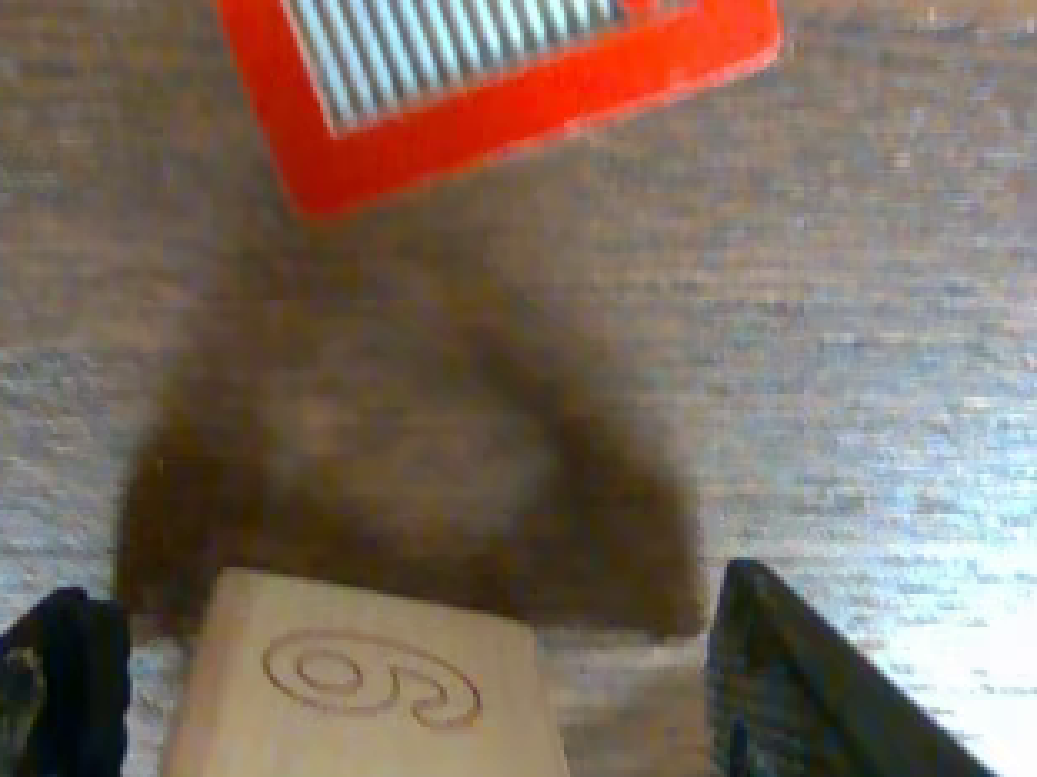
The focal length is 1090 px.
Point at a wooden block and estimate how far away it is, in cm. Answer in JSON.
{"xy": [365, 745], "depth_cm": 7.7}
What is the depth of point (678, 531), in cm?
10.3
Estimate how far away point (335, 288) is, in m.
0.100
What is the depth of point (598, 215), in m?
0.099
